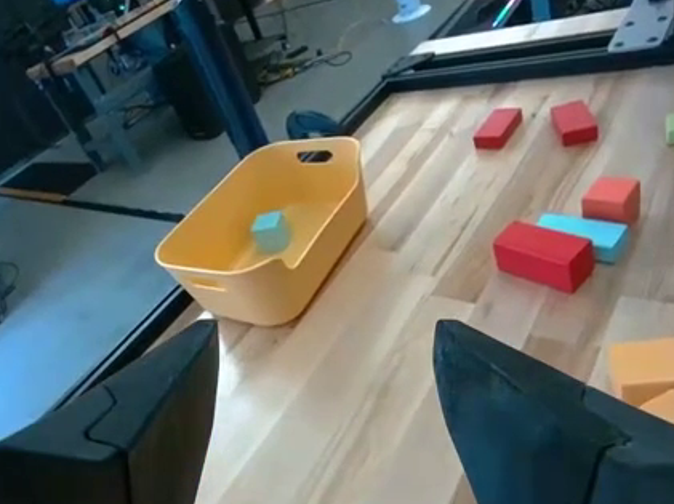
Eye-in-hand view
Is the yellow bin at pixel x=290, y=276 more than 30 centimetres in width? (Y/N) N.
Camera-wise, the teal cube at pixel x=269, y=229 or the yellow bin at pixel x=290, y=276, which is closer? That's the yellow bin.
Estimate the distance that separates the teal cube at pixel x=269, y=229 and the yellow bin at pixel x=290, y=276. My estimate is 117 millimetres.
